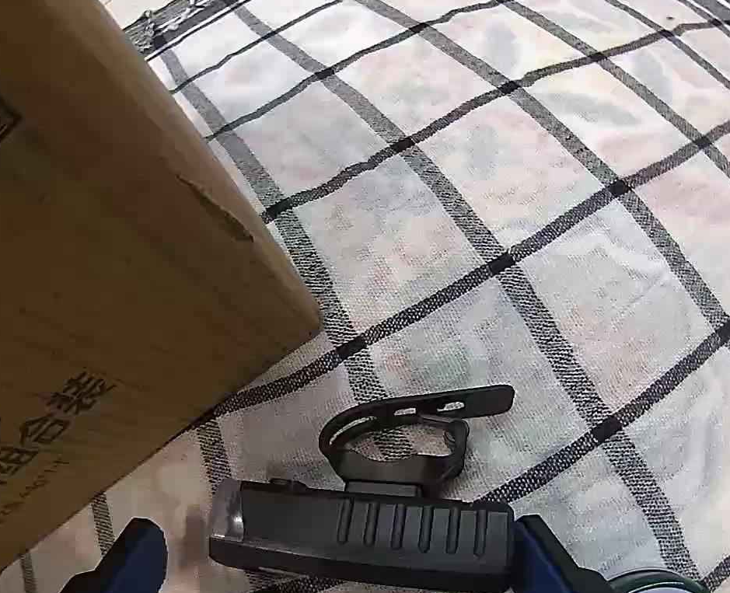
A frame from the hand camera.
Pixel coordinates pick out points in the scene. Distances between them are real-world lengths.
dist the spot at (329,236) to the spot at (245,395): 5.9 centimeters.
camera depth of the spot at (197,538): 12.6 centimeters.
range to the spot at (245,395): 14.2 centimeters.
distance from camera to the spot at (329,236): 16.0 centimeters.
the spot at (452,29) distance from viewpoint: 19.9 centimeters.
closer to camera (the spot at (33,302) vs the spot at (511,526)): The spot at (33,302).
